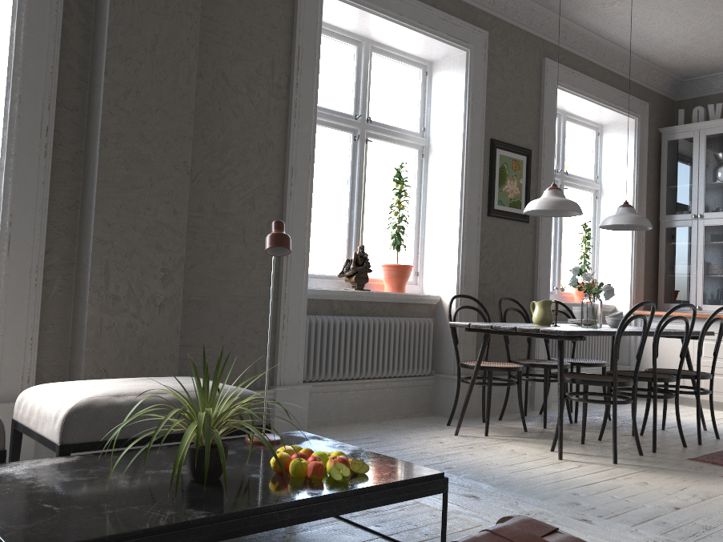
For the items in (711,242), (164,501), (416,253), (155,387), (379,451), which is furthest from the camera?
(711,242)

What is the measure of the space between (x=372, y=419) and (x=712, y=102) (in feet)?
16.5

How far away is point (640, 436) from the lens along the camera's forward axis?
4.74 meters

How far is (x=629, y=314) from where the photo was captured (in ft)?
12.8

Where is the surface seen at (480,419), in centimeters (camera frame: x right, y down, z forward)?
(88, 110, 519)

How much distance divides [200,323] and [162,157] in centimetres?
93

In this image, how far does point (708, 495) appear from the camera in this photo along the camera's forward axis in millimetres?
3256

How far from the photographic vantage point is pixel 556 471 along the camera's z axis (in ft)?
12.0

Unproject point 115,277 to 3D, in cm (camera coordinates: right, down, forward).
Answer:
(-118, 3, 347)

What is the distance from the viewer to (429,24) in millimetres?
5055

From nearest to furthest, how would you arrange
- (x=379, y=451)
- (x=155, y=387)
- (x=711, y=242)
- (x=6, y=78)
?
(x=155, y=387), (x=6, y=78), (x=379, y=451), (x=711, y=242)

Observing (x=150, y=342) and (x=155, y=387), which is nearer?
(x=155, y=387)

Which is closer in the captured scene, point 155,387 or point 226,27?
point 155,387

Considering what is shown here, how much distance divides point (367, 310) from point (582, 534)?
102 inches

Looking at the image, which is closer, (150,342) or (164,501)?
(164,501)

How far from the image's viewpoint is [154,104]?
3.59m

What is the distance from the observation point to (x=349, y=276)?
16.3 ft

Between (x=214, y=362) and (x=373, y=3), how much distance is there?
2.56m

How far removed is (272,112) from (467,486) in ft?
7.89

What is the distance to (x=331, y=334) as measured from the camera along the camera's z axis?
468 cm

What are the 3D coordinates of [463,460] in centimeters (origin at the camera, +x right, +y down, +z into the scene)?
(56, 103, 384)

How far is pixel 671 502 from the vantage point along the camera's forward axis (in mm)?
3123

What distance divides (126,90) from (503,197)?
10.2 ft
